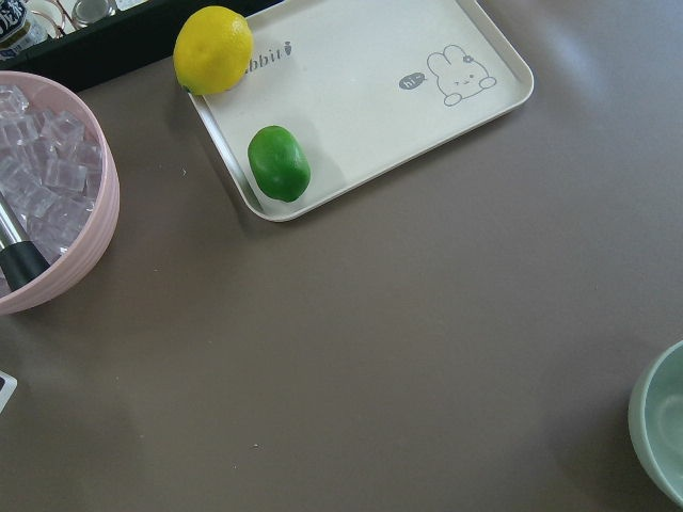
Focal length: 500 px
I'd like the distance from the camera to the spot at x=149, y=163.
46.9cm.
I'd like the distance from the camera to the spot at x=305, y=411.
39.8cm.
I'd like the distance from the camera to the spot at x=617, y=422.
39.4cm.
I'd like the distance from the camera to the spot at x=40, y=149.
40.2cm.
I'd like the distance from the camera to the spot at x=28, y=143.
40.2cm.
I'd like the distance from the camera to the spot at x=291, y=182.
42.1cm.
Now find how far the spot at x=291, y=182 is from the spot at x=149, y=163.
14.9cm.
